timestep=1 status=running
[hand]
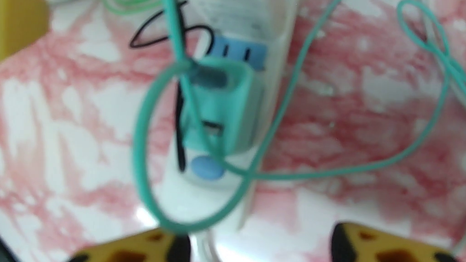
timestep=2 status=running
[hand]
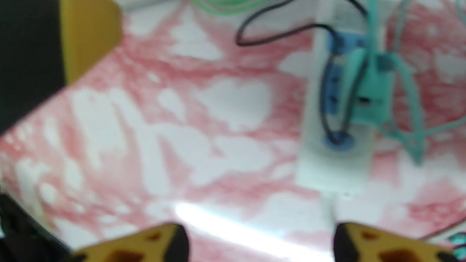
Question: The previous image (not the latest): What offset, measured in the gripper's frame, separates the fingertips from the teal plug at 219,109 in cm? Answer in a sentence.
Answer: Move 1.9 cm left, 2.3 cm up and 4.8 cm forward.

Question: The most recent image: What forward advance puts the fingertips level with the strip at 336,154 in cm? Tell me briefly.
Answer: Around 9.8 cm forward.

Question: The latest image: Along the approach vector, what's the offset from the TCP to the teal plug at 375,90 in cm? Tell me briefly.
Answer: About 7.8 cm along the axis.

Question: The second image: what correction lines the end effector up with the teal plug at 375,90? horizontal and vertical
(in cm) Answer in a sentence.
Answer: Adjust 5.8 cm right and 1.6 cm up.

